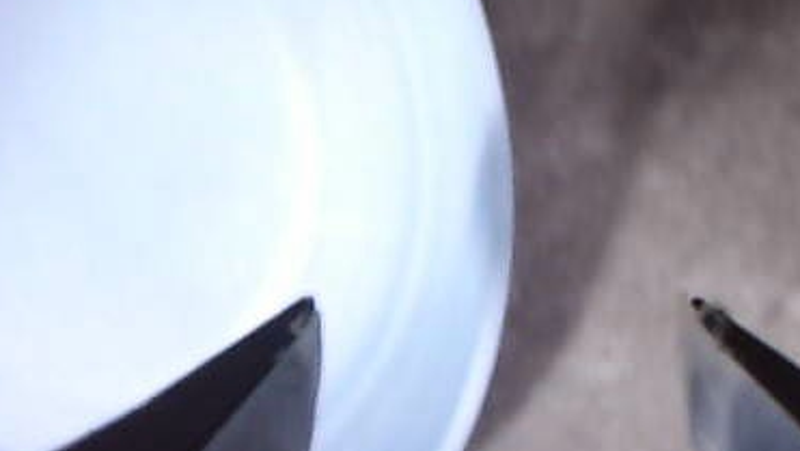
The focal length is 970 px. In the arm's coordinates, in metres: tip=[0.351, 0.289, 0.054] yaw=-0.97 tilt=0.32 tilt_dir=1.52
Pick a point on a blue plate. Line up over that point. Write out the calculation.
Blue plate: pixel (87, 93)
Where the gripper would land: (569, 247)
Offset right in the picture: about -0.092 m
Offset up in the picture: about 0.023 m
Picture right, in the arm's axes = (cos(yaw), sin(yaw)) = (cos(-0.97), sin(-0.97)) = (0.565, -0.825)
Picture up, in the arm's axes = (-sin(yaw), cos(yaw)) = (0.825, 0.565)
Move = offset right * picture right + offset up * picture up = -0.092 * (0.565, -0.825) + 0.023 * (0.825, 0.565) = (-0.033, 0.089) m
Goal = tip + move = (0.351, 0.289) + (-0.033, 0.089) = (0.318, 0.378) m
Distance to move = sqrt((-0.033)^2 + 0.089^2) = 0.095 m
Already lined up (within 0.02 m)? 0.095 >= 0.02, so no
